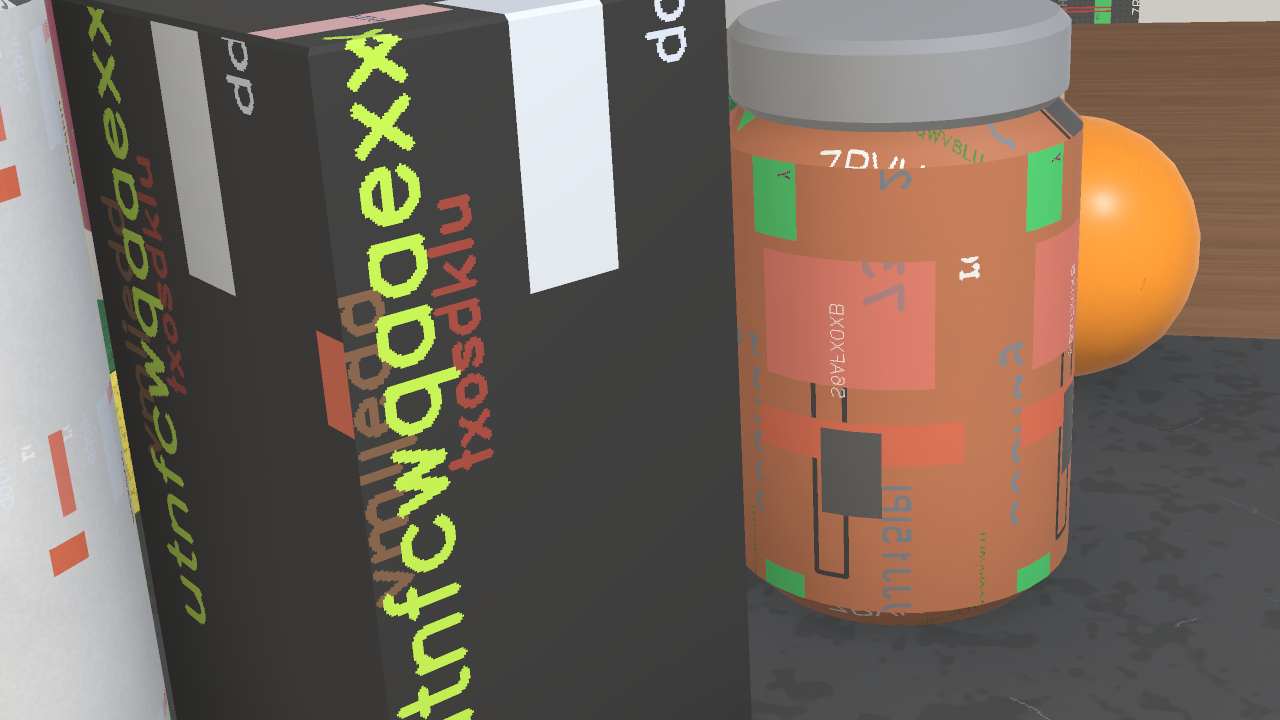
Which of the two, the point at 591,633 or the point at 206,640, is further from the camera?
the point at 206,640

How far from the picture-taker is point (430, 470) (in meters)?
0.217

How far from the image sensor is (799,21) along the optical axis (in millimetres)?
296

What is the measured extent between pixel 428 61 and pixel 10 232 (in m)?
0.069

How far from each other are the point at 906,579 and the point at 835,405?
35 millimetres

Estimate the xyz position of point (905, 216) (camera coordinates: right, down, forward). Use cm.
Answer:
(4.4, -2.4, 27.9)

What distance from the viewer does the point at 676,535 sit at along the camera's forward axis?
247 millimetres

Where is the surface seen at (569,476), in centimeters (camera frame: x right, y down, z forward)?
(-1.0, 1.6, 23.2)

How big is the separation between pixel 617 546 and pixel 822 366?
68 mm

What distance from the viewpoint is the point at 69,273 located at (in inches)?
9.59

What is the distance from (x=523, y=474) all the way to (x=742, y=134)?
0.095 metres

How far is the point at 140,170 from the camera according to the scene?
0.241 meters

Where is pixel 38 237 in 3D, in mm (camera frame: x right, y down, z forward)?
(-83, -17, 236)

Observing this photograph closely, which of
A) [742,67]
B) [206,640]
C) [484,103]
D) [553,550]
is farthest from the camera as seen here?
[742,67]

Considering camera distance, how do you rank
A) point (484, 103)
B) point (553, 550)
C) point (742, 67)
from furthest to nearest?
point (742, 67)
point (553, 550)
point (484, 103)

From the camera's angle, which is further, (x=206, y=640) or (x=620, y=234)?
(x=206, y=640)

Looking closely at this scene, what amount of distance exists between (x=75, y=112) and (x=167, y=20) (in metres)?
0.042

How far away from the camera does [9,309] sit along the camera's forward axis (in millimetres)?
232

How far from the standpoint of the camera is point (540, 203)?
0.713 feet

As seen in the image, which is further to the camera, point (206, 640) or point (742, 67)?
point (742, 67)

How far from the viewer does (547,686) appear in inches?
9.39

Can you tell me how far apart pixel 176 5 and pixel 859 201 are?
0.371 ft

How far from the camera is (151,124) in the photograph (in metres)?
0.233
